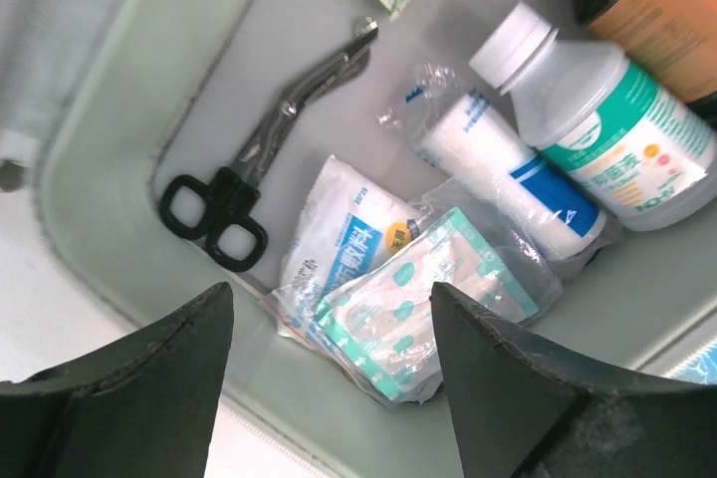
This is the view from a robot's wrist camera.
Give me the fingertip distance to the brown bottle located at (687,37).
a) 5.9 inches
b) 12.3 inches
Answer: a)
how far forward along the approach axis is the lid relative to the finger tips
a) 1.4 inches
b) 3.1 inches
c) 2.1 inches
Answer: b)
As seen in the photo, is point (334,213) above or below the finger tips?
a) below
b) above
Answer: b)
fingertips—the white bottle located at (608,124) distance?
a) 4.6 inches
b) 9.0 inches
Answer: a)
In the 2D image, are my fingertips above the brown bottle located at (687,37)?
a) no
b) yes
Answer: a)
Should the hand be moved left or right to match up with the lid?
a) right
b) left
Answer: a)
